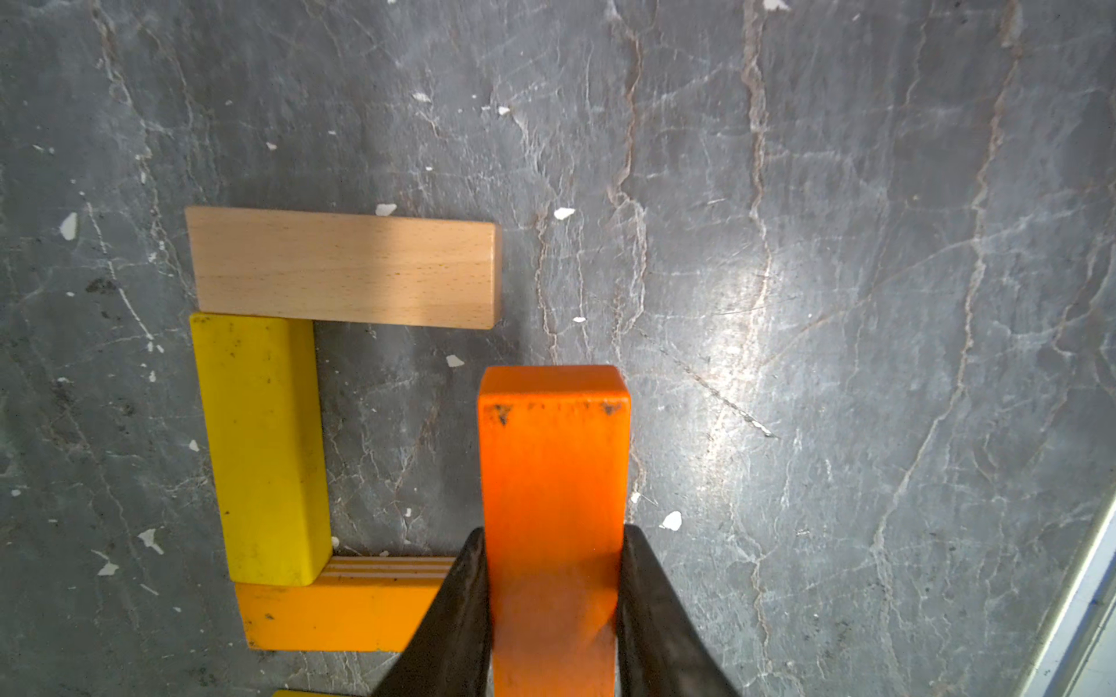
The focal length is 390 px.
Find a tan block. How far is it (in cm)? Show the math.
Position in the image: (344, 266)
Opposite edges: (192, 258), (501, 276)
Size in pixels = sqrt((501 - 192)^2 + (276 - 258)^2) = 310 px
True size: about 8.9 cm
Depth = focal length * true size / size in pixels = 390 * 8.9 / 310 = 11.2 cm
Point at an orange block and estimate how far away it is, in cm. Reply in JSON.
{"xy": [553, 453], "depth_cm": 7.3}
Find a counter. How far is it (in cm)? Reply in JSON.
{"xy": [846, 302], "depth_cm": 12.5}
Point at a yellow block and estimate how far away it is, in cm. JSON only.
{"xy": [259, 446], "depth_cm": 12.4}
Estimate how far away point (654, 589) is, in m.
0.071
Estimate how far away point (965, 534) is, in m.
0.143
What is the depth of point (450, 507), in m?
0.145
